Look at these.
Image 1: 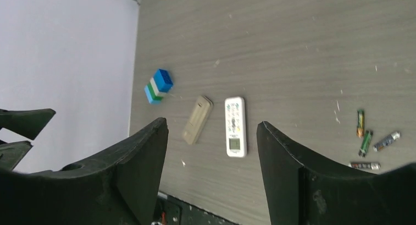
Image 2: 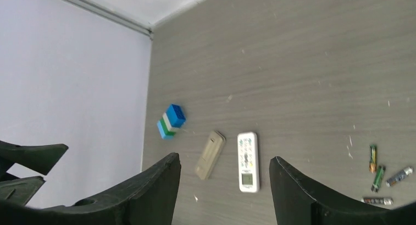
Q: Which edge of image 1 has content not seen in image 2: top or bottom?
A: bottom
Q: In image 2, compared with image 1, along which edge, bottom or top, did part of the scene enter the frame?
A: top
